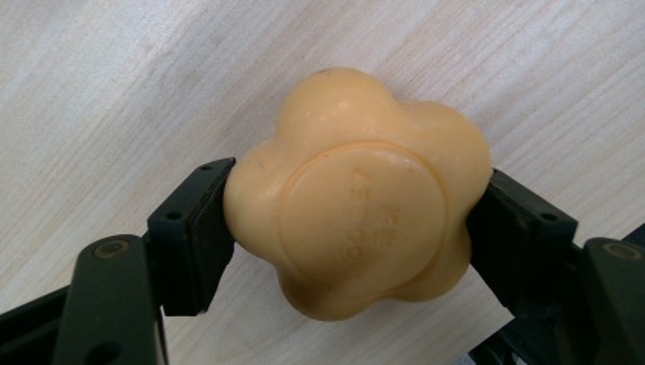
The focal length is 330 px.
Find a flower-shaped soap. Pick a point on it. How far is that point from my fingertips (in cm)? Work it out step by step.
Where the fingertips would meet: pixel (352, 188), depth ≈ 11.2 cm
Flower-shaped soap: pixel (352, 193), depth ≈ 7.2 cm
Forward = object depth - fingertip depth = 7.2 - 11.2 = -4.0 cm
Right of the fingertips ≈ -0.3 cm
Down from the fingertips ≈ 0.0 cm
Straight-line distance = √(forward² + right² + down²) = √((-4.0)² + (-0.3)² + 0.0²) = 4.0 cm
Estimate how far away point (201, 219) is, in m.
0.073
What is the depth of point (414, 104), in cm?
8.0
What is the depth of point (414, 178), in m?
0.072
